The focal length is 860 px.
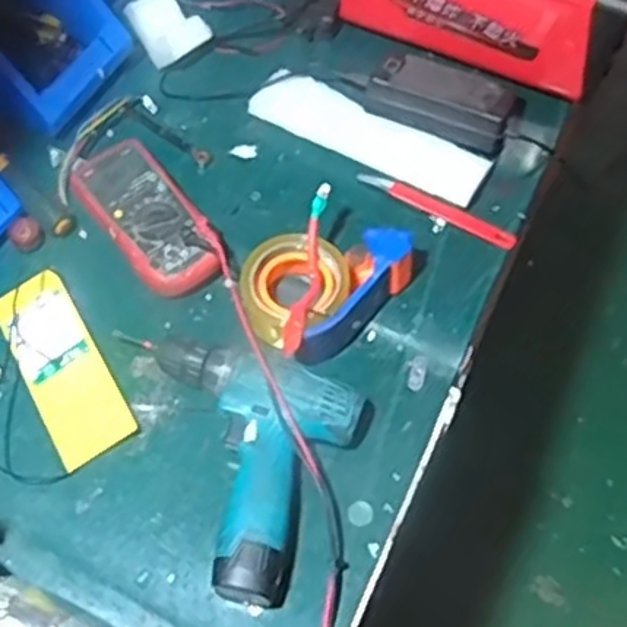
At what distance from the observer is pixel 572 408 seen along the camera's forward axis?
165.0 centimetres

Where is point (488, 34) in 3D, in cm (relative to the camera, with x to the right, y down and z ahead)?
(18.9, -30.3, 93.8)

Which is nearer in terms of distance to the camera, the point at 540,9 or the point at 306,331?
the point at 306,331

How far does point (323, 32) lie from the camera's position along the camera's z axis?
1007 mm

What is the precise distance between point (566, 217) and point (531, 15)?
0.928 meters

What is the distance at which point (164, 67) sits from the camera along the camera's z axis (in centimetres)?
97.5

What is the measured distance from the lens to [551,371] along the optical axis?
1691 mm

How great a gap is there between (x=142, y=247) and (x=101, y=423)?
0.565 ft

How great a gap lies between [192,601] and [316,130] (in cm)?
49.5

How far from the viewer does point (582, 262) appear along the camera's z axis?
5.827 feet

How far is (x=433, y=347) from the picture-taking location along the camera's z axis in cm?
82.0

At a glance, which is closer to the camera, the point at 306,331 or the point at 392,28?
the point at 306,331

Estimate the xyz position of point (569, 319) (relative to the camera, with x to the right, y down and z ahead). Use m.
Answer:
(0.492, 0.008, 1.743)

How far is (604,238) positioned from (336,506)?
124.0 centimetres

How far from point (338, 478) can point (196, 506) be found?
0.403 feet

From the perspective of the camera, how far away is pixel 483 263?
0.865m

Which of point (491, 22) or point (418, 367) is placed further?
point (491, 22)

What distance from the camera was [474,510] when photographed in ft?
4.982

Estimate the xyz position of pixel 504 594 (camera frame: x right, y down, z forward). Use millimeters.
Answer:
(301, 445, 1461)

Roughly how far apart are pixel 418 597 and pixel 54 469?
2.822 feet

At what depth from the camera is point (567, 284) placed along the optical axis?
1.765 metres

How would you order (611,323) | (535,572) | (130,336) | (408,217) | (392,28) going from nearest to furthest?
(130,336) → (408,217) → (392,28) → (535,572) → (611,323)

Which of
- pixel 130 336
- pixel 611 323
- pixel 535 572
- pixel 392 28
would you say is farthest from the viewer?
pixel 611 323
